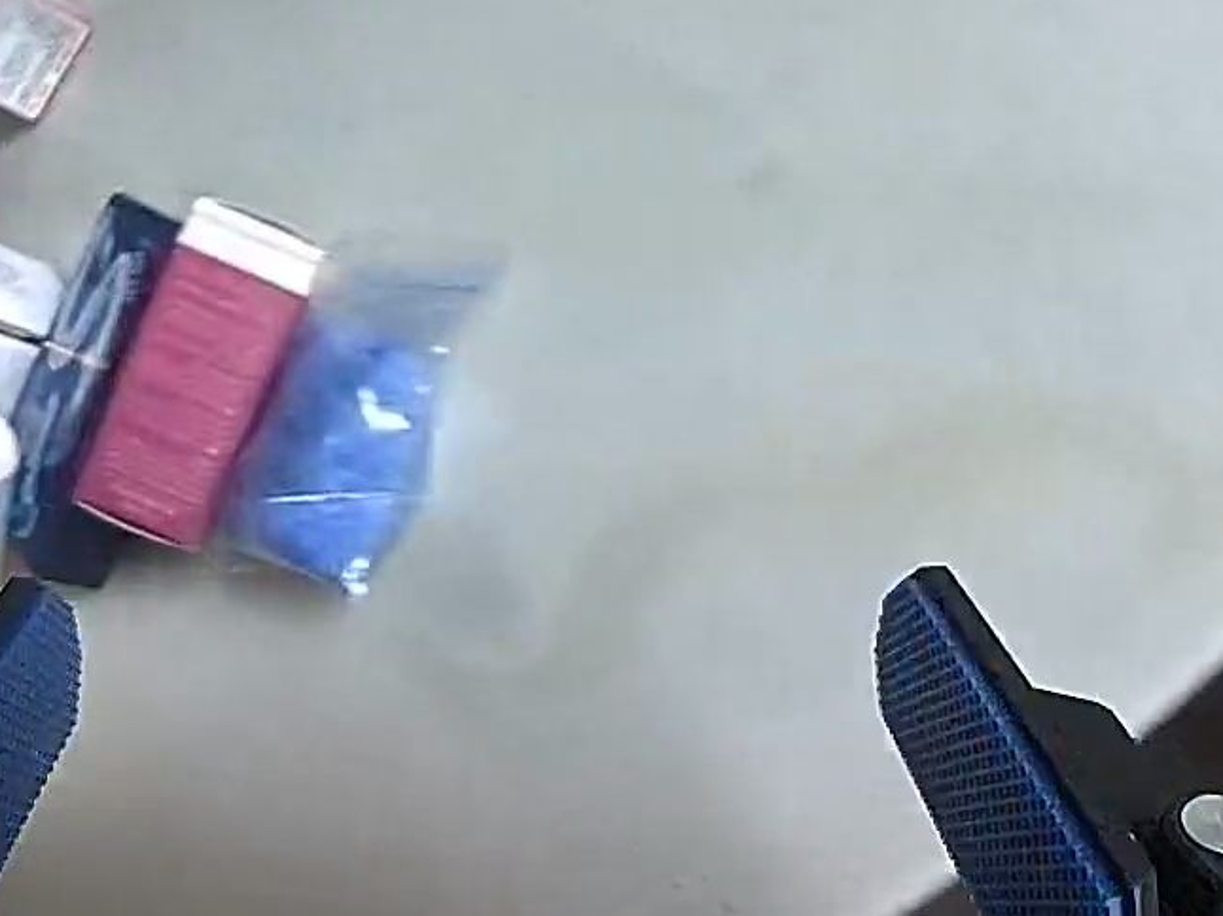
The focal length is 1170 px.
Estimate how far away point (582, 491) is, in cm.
21.2
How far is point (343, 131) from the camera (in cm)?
28.5
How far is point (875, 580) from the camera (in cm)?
17.4
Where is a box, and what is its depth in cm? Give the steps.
Location: (224, 315)
Opposite edges: (132, 530), (261, 220)
Span in pixels = √((261 − 132)² + (530 − 220)²) = 336 px
Real span ≈ 7.2 cm
Distance = focal length × real span ÷ span in pixels = 1170 × 7.2 ÷ 336 = 25.1 cm
